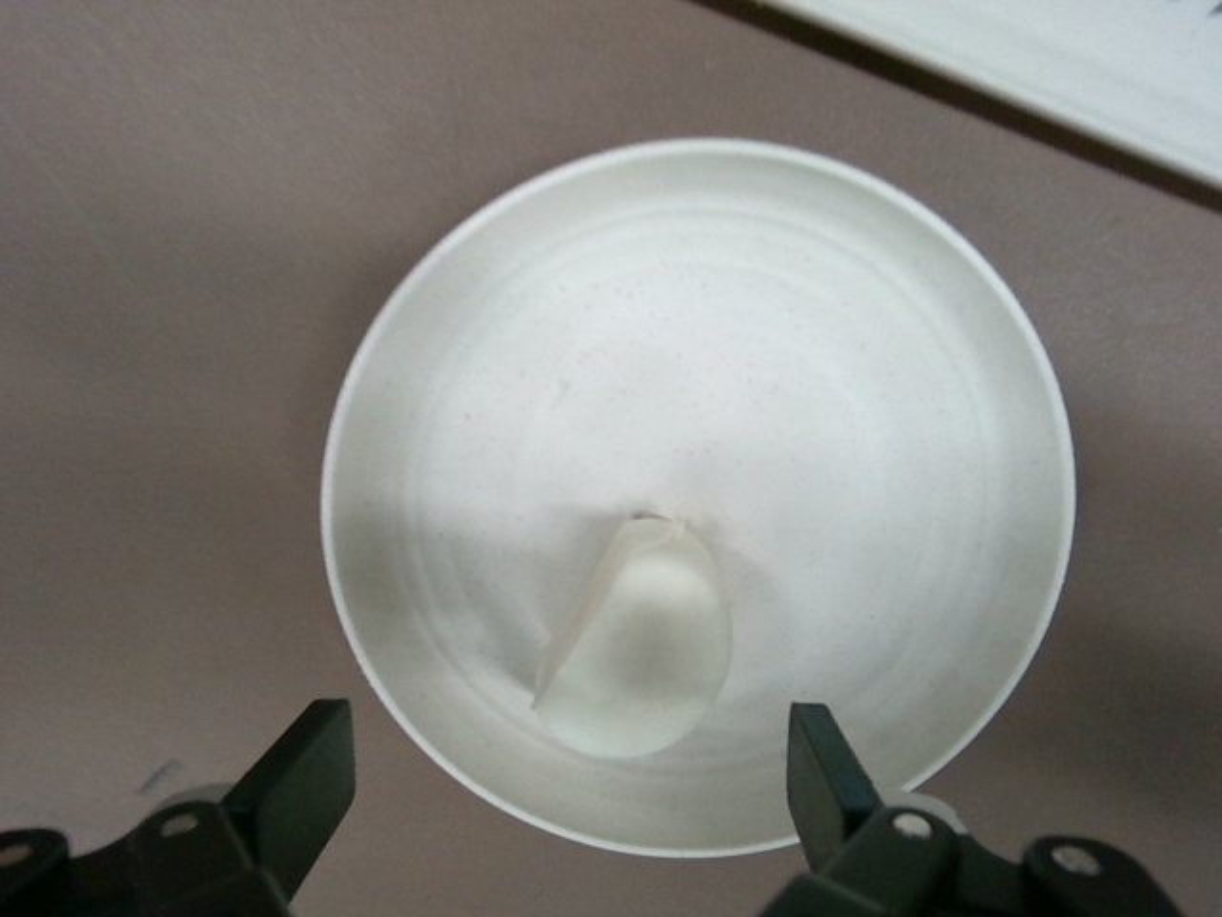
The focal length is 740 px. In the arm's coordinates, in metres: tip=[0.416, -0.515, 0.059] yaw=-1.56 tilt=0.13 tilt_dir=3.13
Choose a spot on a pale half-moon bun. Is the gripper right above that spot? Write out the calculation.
Pale half-moon bun: pixel (642, 648)
Where the gripper would land: (581, 646)
Error right in the image: about 0.017 m
Error up in the image: about 0.001 m
Image right, in the arm's axes = (cos(yaw), sin(yaw)) = (cos(-1.56), sin(-1.56)) = (0.011, -1.000)
Image up, in the arm's axes = (-sin(yaw), cos(yaw)) = (1.000, 0.011)
Move = error right * image right + error up * image up = 0.017 * (0.011, -1.000) + 0.001 * (1.000, 0.011) = (0.001, -0.017) m
Goal = tip + move = (0.416, -0.515) + (0.001, -0.017) = (0.417, -0.532) m
Distance to move = sqrt(0.001^2 + (-0.017)^2) = 0.017 m
Lined up (within 0.02 m)? 0.017 < 0.02, so yes
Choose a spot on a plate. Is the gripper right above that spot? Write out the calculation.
Plate: pixel (823, 383)
Where the gripper would land: (581, 646)
Error right in the image: about 0.070 m
Error up in the image: about 0.074 m
Image right, in the arm's axes = (cos(yaw), sin(yaw)) = (cos(-1.56), sin(-1.56)) = (0.011, -1.000)
Image up, in the arm's axes = (-sin(yaw), cos(yaw)) = (1.000, 0.011)
Move = error right * image right + error up * image up = 0.070 * (0.011, -1.000) + 0.074 * (1.000, 0.011) = (0.075, -0.069) m
Goal = tip + move = (0.416, -0.515) + (0.075, -0.069) = (0.491, -0.584) m
Distance to move = sqrt(0.075^2 + (-0.069)^2) = 0.102 m
Lined up (within 0.02 m)? 0.102 >= 0.02, so no
